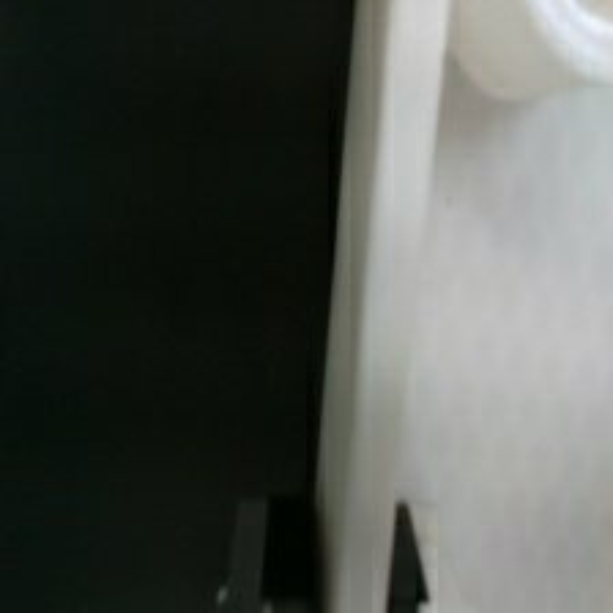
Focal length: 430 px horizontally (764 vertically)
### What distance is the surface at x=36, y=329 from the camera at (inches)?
5.2 in

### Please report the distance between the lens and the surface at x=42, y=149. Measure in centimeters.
12.4 cm

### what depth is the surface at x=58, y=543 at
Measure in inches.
5.6 in

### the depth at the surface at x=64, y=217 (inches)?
5.0 in

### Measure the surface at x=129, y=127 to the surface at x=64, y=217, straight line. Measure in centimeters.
2.6 cm

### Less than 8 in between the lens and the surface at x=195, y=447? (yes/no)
yes

